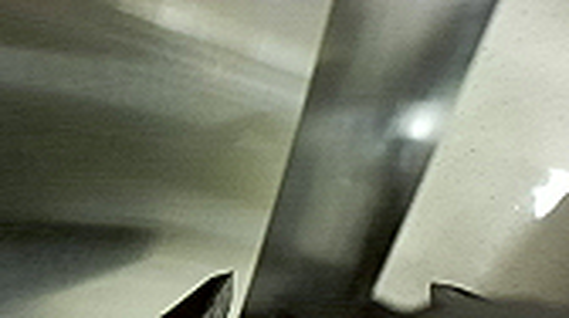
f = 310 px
(1) If you stretched a string from point (516, 150) straight to point (496, 245), how long would it be?
Solution: approx. 0.25 m
(2) If you stretched a string from point (526, 224) straight to point (509, 62), how long would it be?
Solution: approx. 0.40 m
(3) If you stretched a string from point (286, 28) straight to point (252, 55), how long would it be?
Solution: approx. 0.02 m
(4) How far does point (496, 245) lie from the point of view of this shot?
Solution: approx. 0.79 m
(5) So how far away from us is point (526, 224) in this picture?
Solution: approx. 0.77 m
(6) I need the depth offset of point (516, 150) relative to point (286, 28), please.
Solution: approx. 0.56 m
